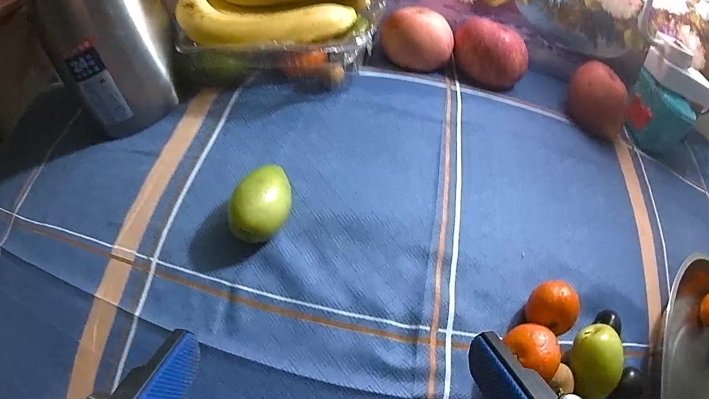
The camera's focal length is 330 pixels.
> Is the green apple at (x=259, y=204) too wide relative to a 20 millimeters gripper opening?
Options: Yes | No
Yes
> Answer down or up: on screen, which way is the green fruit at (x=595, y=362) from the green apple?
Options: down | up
down
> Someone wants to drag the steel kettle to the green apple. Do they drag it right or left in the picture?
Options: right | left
right
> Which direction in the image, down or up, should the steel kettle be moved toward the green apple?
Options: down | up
down
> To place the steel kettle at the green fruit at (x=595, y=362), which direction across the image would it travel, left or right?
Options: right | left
right
